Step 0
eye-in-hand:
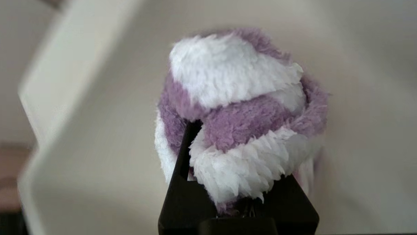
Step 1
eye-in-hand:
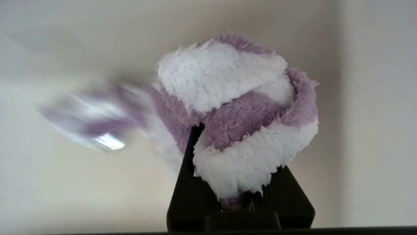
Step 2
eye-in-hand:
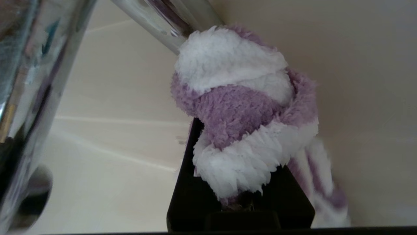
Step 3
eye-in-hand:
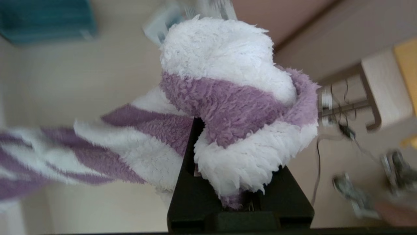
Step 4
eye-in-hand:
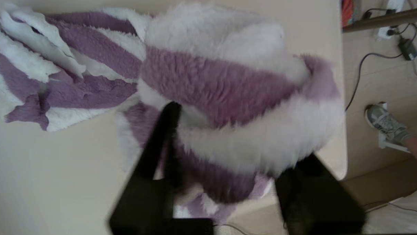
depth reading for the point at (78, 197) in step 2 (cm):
34
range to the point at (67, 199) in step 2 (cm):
34
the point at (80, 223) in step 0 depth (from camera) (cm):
22
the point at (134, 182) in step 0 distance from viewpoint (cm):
25
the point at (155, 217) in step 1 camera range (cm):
33
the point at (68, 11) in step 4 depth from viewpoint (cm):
19
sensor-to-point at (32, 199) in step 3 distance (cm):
29
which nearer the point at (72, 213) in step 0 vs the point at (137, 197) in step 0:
point at (72, 213) in step 0
